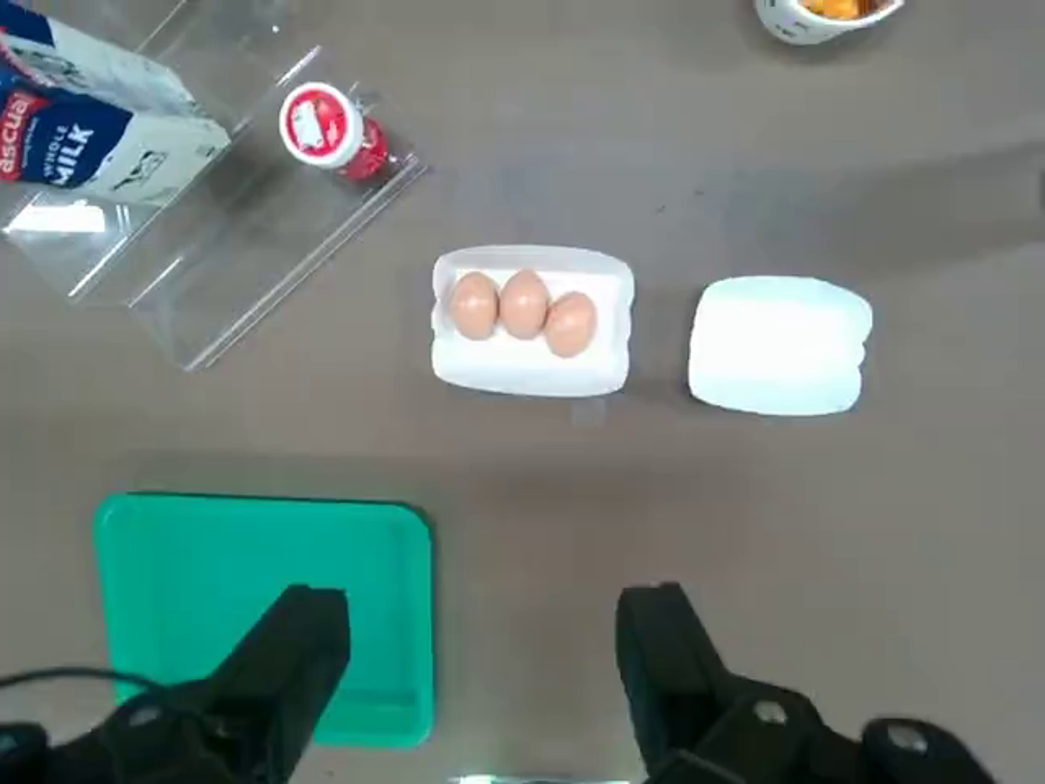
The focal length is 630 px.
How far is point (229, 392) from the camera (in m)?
0.60
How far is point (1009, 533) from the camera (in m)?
0.59
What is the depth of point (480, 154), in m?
0.54
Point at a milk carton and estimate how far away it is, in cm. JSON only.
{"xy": [92, 131], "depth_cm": 35.3}
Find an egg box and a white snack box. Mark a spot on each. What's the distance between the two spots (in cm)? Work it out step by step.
Egg box: at (533, 322), depth ≈ 54.1 cm
White snack box: at (779, 345), depth ≈ 53.9 cm
Offset across the image ≈ 21.2 cm
Depth offset = 54.1 - 53.9 = 0.2 cm
Total distance = √(offset across the image² + depth offset²) = √(21.2² + 0.2²) = 21.2 cm
